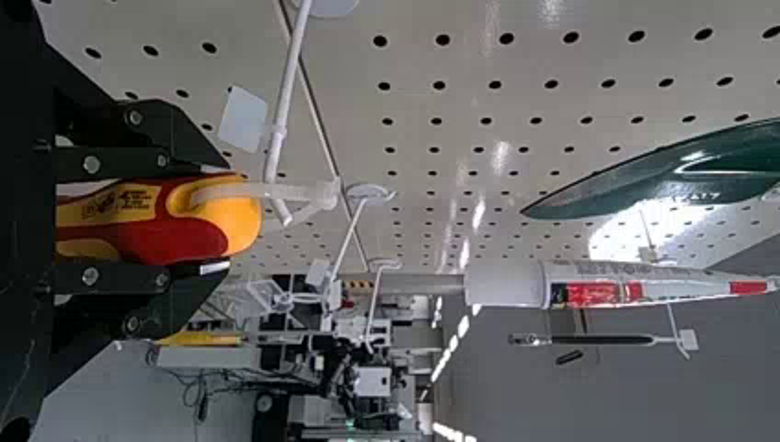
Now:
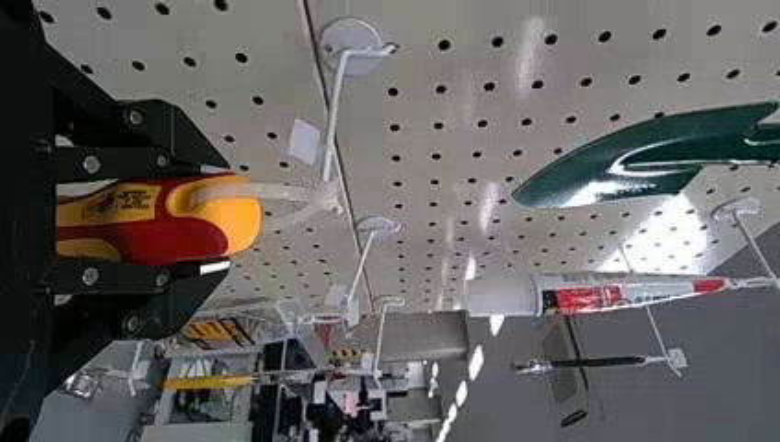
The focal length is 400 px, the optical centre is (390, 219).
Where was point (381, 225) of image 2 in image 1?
[373, 193]
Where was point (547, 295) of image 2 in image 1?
[557, 288]
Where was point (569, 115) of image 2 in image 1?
[606, 78]
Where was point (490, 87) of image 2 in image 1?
[507, 39]
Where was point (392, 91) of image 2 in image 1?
[379, 39]
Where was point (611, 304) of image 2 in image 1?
[630, 301]
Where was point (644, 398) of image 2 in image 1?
[641, 344]
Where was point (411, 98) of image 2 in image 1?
[403, 50]
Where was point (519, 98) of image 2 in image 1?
[545, 54]
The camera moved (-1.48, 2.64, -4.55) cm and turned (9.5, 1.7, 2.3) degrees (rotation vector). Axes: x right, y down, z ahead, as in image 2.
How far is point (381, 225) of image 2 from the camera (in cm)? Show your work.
Same point in image 1: (373, 193)
Lens distortion: small
Corrected for the turn = (373, 193) rotated by (-9.5, -1.7, -2.3) degrees = (361, 260)
Disparity in y = 260 - 225 = 35 px
Pixels from centre = 260 - 219 = 41 px
Depth = (focal length * move down - pixels from centre * move ahead) / disparity = (400 * 2.64 - 41 * (-4.55)) / 35 = (1056 - (-186.55)) / 35 = 1242.55 / 35 = 35.5 cm
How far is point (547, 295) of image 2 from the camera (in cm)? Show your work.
Same point in image 1: (557, 288)
Lens distortion: small
Corrected for the turn = (557, 288) rotated by (-9.5, -1.7, -2.3) degrees = (554, 351)
Disparity in y = 351 - 295 = 56 px
Pixels from centre = 351 - 219 = 132 px
Depth = (focal length * move down - pixels from centre * move ahead) / disparity = (400 * 2.64 - 132 * (-4.55)) / 56 = (1056 - (-600.6)) / 56 = 1656.6 / 56 = 29.6 cm
